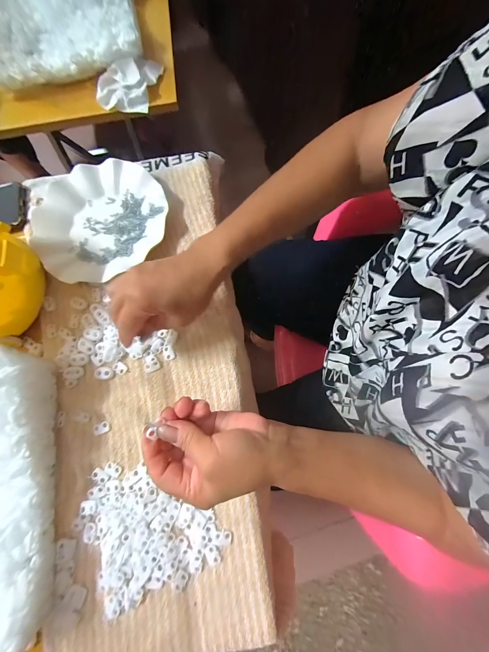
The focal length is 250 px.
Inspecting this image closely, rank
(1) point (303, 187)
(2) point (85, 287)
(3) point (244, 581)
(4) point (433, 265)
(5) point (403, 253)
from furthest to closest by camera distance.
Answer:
1. (2) point (85, 287)
2. (3) point (244, 581)
3. (1) point (303, 187)
4. (5) point (403, 253)
5. (4) point (433, 265)

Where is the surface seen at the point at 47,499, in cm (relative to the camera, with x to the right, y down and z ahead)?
(-20.2, 17.8, 25.8)

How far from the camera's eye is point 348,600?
658mm

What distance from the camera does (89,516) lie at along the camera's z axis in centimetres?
27.7

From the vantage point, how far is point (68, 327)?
33.0 centimetres

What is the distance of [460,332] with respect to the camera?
6.89 inches

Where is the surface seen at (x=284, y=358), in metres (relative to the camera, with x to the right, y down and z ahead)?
(0.080, 0.065, 0.506)

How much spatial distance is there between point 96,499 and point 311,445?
244 mm

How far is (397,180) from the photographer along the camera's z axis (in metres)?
0.23

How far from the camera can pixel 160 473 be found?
0.21 meters

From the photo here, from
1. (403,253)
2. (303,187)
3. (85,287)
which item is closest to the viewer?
(403,253)

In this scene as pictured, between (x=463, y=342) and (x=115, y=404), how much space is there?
342 mm

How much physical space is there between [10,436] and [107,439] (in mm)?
87

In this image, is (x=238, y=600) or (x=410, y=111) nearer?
(x=410, y=111)

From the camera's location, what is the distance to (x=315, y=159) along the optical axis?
232 mm

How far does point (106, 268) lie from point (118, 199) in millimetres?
114

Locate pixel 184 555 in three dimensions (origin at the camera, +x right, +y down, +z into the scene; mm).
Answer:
(-62, 238, 262)

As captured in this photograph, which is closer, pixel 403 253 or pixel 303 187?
pixel 403 253

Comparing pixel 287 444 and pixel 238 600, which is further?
pixel 238 600

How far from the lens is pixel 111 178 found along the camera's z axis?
1.213 feet

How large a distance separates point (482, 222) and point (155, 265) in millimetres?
241

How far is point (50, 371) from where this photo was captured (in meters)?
0.30
